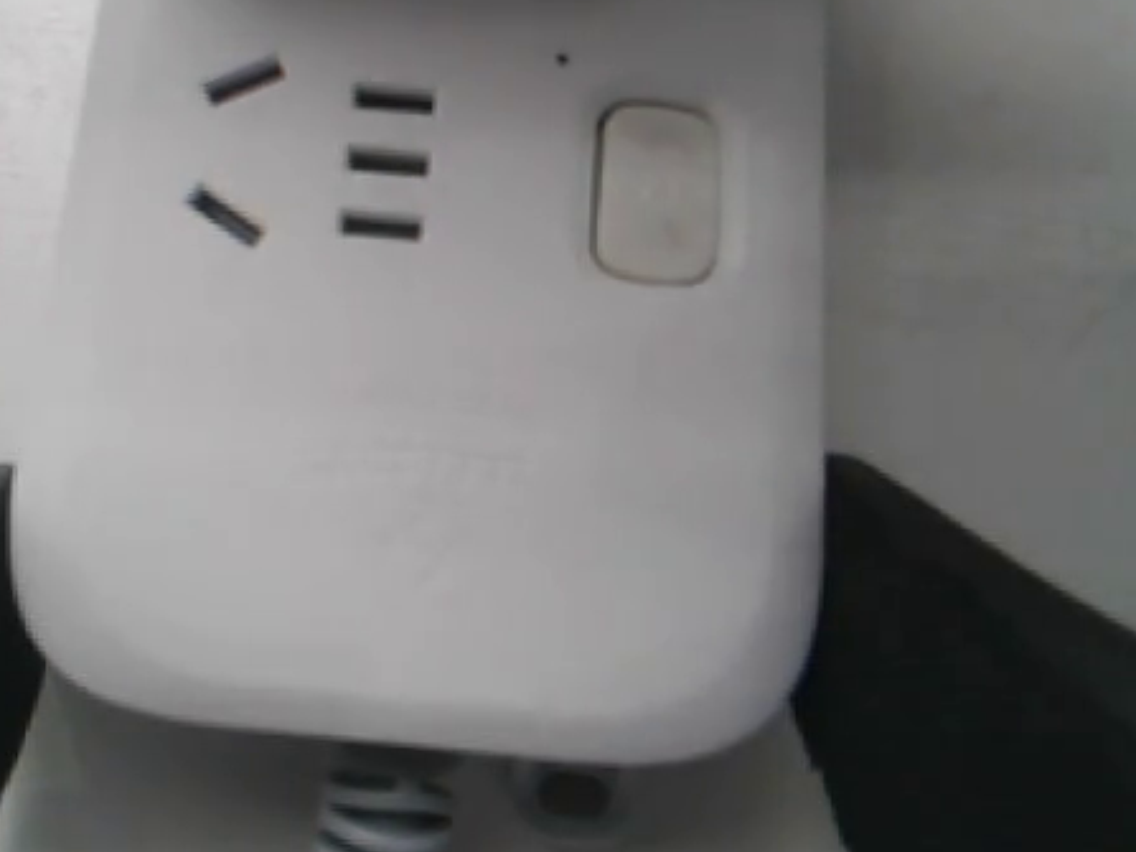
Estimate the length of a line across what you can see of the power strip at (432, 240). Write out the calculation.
Actual span ≈ 6.9 cm
Edges: (62, 240), (822, 240)
Span in pixels = 822 - 62 = 760 px
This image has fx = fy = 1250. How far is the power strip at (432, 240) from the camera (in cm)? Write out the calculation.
Distance = focal length × actual span / span in pixels = 1250 × 6.9 / 760 = 11.3 cm
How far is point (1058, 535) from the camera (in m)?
0.140
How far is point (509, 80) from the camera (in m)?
0.115
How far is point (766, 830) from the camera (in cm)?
13.1
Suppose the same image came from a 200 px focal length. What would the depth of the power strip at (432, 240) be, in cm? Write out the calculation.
Distance = focal length × actual span / span in pixels = 200 × 6.9 / 760 = 1.8 cm
